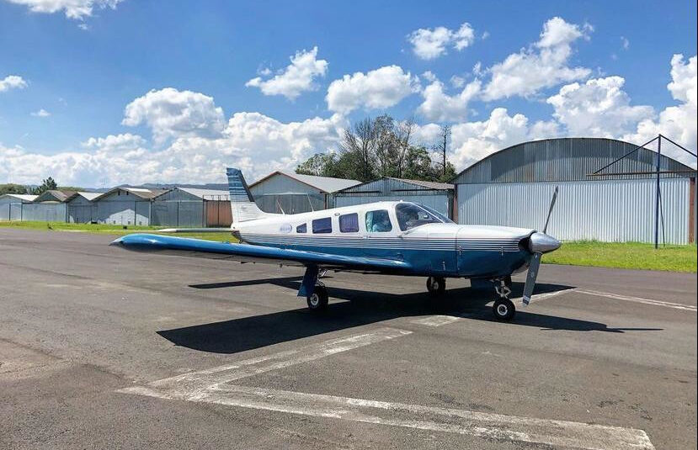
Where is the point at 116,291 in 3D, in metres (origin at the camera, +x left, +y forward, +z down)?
(5.65, 12.25, 1.62)

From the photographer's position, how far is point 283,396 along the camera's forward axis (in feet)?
17.0

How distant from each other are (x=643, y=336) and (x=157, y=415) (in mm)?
6540

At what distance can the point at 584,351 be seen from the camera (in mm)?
6895

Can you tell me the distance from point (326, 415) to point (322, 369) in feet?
4.52

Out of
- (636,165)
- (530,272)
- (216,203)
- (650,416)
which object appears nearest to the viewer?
(650,416)

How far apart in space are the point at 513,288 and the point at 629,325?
4.53 metres

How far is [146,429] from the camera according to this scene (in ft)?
14.4

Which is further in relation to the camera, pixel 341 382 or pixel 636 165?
pixel 636 165

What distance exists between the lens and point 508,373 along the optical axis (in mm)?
5984

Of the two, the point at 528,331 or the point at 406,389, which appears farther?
the point at 528,331

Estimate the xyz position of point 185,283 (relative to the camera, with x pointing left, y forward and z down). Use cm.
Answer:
(446, 1376, 161)

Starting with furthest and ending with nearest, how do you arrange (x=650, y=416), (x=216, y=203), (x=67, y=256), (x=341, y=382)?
(x=216, y=203)
(x=67, y=256)
(x=341, y=382)
(x=650, y=416)

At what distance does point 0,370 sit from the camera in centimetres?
595

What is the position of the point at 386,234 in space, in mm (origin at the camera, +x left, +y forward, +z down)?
(-750, 10195, 188)

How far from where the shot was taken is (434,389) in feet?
17.9

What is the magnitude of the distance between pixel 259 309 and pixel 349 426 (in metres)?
5.74

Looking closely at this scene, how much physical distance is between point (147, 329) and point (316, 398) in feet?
13.8

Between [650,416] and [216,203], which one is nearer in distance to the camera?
[650,416]

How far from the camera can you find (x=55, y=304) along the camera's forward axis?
1039 centimetres

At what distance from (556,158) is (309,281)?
85.8ft

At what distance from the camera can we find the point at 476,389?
544 cm

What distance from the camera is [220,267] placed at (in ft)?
59.2
